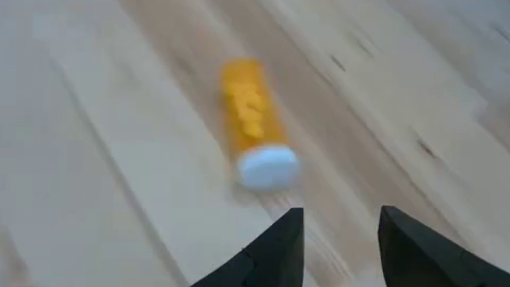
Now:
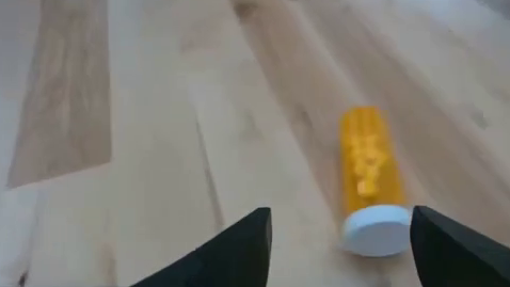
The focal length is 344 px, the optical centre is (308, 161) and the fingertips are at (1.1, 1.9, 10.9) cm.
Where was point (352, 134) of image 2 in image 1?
[234, 84]
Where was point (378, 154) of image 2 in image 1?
[259, 100]
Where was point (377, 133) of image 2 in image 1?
[257, 83]
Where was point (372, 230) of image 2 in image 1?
[268, 168]
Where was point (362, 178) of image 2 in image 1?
[247, 122]
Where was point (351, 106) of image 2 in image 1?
[230, 55]
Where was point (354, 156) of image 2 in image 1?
[237, 103]
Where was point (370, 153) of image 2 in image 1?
[252, 99]
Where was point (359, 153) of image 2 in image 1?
[241, 100]
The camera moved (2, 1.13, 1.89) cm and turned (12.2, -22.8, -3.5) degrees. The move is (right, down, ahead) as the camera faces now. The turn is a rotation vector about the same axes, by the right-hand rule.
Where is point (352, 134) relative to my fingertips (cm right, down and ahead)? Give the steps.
Same point in image 1: (234, 84)
Lens distortion: small
With the camera's turn undone = (234, 84) rotated by (-12.2, 22.8, 3.5) degrees = (376, 159)
Shift in y = 159 - 134 = 25 px
Pixels from centre = 159 - 161 = -2 px
Depth = (focal length · move down - pixels from centre · move ahead) / shift = (344 · 1.13 - (-2) · 1.89) / 25 = (388.72 - (-3.78)) / 25 = 392.5 / 25 = 15.7 cm
Right of the camera = (x - centre x) · depth / focal length = (352 - 308) · 15.7 / 344 = 2.0 cm
Down from the camera = (y - centre y) · depth / focal length = (134 - 161) · 15.7 / 344 = -1.2 cm
From the fingertips = (right, down, depth) - fingertips = (2.0, -1.2, 15.7) - (1.1, 1.9, 10.9) = (0.9, -3.1, 4.8) cm
Is that point where the fingertips would close? no
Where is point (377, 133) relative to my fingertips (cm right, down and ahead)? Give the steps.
Same point in image 1: (257, 83)
Lens distortion: small
With the camera's turn undone = (257, 83) rotated by (-12.2, 22.8, 3.5) degrees = (399, 159)
Shift in y = 159 - 133 = 26 px
Pixels from centre = 159 - 161 = -2 px
Depth = (focal length · move down - pixels from centre · move ahead) / shift = (344 · 1.13 - (-2) · 1.89) / 26 = (388.72 - (-3.78)) / 26 = 392.5 / 26 = 15.1 cm
Right of the camera = (x - centre x) · depth / focal length = (377 - 308) · 15.1 / 344 = 3.0 cm
Down from the camera = (y - centre y) · depth / focal length = (133 - 161) · 15.1 / 344 = -1.2 cm
From the fingertips = (right, down, depth) - fingertips = (3.0, -1.2, 15.1) - (1.1, 1.9, 10.9) = (1.9, -3.1, 4.2) cm
Is that point where the fingertips would close? no
